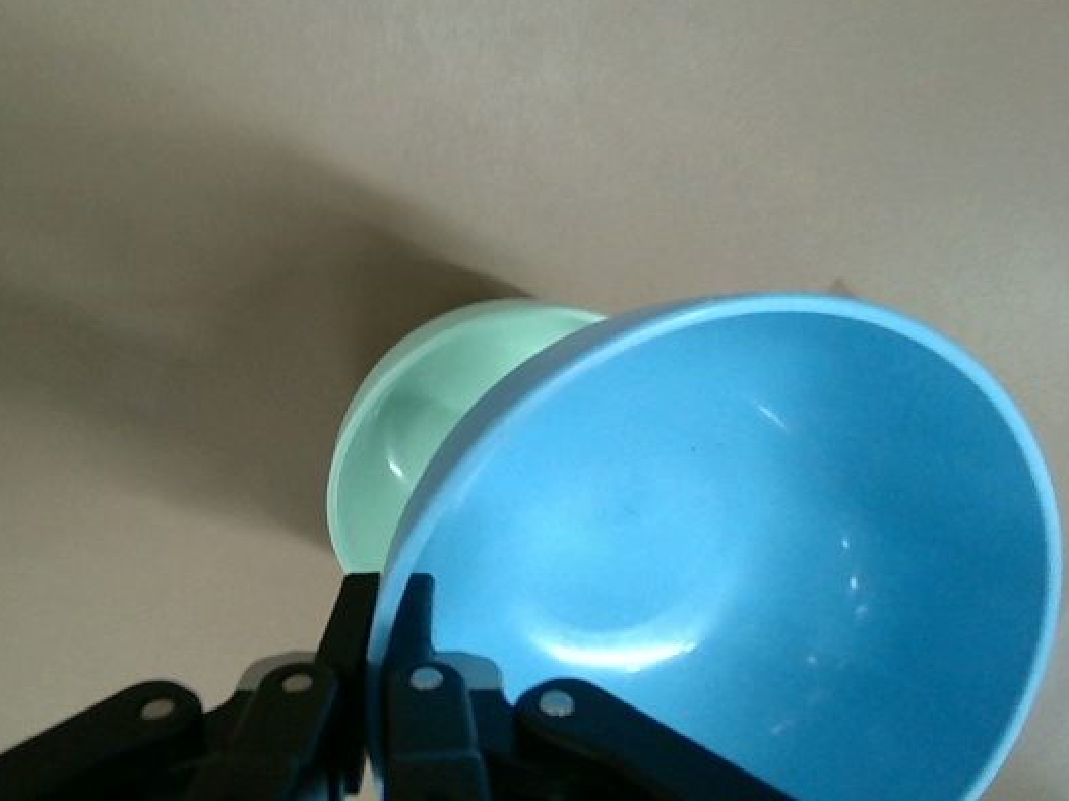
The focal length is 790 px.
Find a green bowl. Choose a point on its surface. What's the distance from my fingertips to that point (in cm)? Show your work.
Where the fingertips would meet: pixel (385, 619), depth ≈ 16.4 cm
Green bowl: pixel (450, 362), depth ≈ 28.7 cm
Ahead = object depth − fingertip depth = 28.7 − 16.4 = 12.3 cm
Right of the fingertips ≈ 1.6 cm
Down from the fingertips ≈ -4.7 cm
Straight-line distance = √(ahead² + right² + down²) = √(12.3² + 1.6² + (-4.7)²) = 13.3 cm
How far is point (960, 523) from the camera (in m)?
0.153
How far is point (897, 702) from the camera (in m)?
0.163
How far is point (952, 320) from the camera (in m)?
0.368
